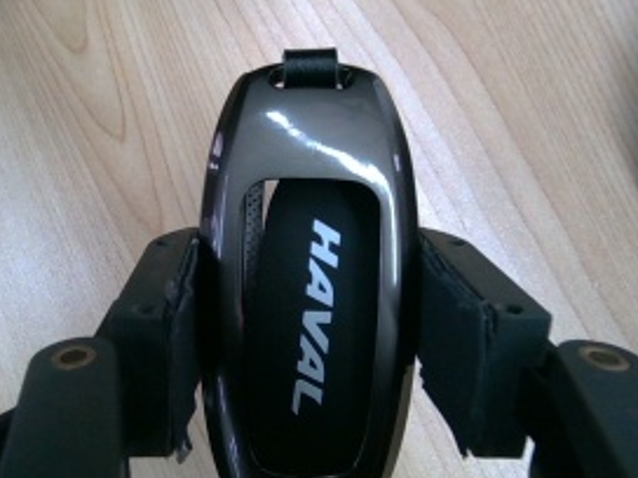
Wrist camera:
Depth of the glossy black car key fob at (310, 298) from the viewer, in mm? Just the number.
82
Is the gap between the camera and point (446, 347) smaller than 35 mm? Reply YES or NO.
NO.
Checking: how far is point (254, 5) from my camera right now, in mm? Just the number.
192
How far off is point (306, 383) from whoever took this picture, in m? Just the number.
0.082
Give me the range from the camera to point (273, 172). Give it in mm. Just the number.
81
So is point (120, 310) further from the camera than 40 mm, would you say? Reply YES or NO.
YES.
